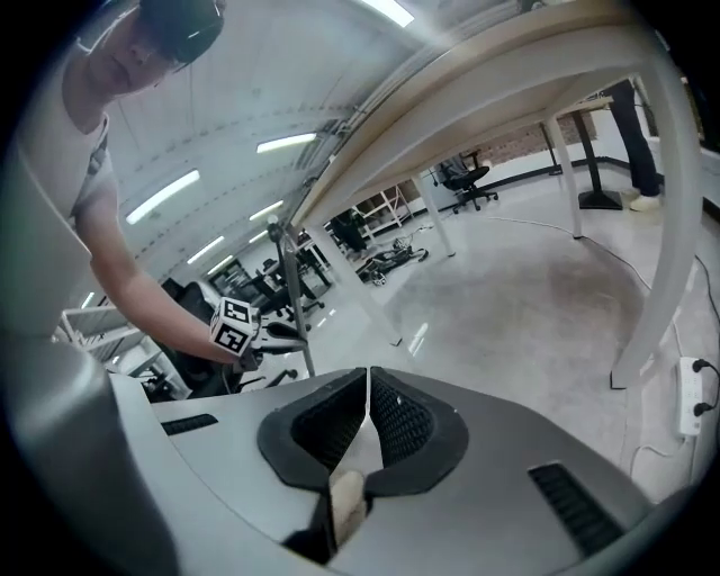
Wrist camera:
Q1. How far is the spot at pixel x=269, y=311 to the spot at pixel x=370, y=434?
A. 64 centimeters
B. 13 centimeters
C. 140 centimeters
D. 29 centimeters
A1. C

Q2. I want to know how far the spot at pixel x=383, y=225 is from the camera.
A. 89 centimeters
B. 381 centimeters
C. 234 centimeters
D. 144 centimeters
A2. B

Q3. Where along the depth axis is the spot at pixel x=344, y=330, counting from the camera?
A. 62 centimeters
B. 255 centimeters
C. 126 centimeters
A3. C

Q4. Roughly how much farther back than the spot at pixel x=269, y=311 is the spot at pixel x=460, y=221?
A. 30 centimeters
B. 53 centimeters
A4. A

Q5. I'd like the distance from the camera to the spot at pixel x=474, y=349.
A. 57 centimeters
B. 39 centimeters
A5. A

Q6. Estimate the distance between the camera and the spot at pixel x=370, y=434.
A. 90 centimeters
B. 21 centimeters
C. 34 centimeters
D. 55 centimeters
A6. D

Q7. i need the depth for the spot at pixel x=385, y=359
A. 492 centimeters
B. 269 centimeters
C. 147 centimeters
D. 80 centimeters
A7. D

Q8. Could you tell me how far apart the spot at pixel x=474, y=349 and the spot at pixel x=383, y=225 really are?
A. 365 centimeters
B. 639 centimeters
A8. A

